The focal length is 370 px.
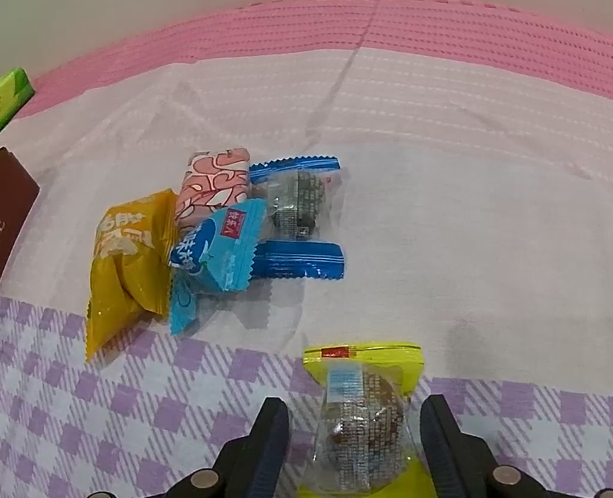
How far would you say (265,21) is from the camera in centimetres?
32.7

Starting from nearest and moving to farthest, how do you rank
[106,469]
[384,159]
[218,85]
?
[106,469]
[384,159]
[218,85]

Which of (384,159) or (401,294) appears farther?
(384,159)

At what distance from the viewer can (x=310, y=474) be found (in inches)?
3.93

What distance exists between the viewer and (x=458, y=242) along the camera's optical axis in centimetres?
14.6

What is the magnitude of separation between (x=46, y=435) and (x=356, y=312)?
155mm

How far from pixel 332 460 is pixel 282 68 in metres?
0.259

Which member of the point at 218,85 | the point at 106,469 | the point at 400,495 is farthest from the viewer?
the point at 218,85

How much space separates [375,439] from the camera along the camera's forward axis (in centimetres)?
9.5

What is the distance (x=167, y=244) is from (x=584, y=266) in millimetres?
183

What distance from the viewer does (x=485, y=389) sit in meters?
0.110

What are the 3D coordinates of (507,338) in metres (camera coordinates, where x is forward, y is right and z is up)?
(0.119, 0.073, -0.031)

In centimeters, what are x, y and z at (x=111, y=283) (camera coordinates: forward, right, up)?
(13.1, -7.7, -1.0)

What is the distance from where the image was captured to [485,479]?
0.064 metres

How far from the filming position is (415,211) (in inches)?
6.23

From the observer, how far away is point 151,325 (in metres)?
0.149

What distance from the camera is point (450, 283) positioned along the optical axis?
0.135 m

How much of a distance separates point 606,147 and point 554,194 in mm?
78

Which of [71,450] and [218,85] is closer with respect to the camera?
[71,450]

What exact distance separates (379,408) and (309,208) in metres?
0.083

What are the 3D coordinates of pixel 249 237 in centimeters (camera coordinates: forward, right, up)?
(13.4, -2.1, 0.4)

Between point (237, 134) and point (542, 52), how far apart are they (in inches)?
10.46

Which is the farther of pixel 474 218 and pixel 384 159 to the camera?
pixel 384 159
